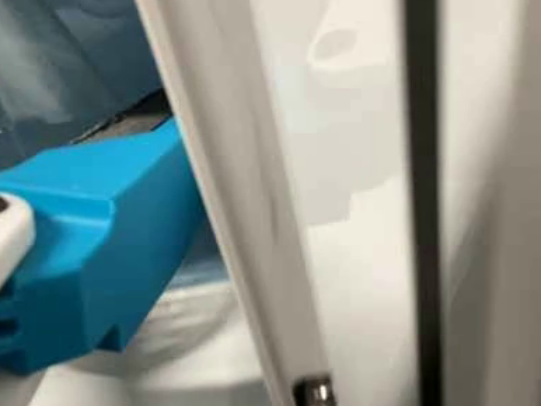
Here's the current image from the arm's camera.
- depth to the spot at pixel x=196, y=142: 89mm
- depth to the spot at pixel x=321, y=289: 99mm
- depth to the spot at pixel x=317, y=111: 69mm
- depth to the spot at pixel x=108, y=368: 205mm
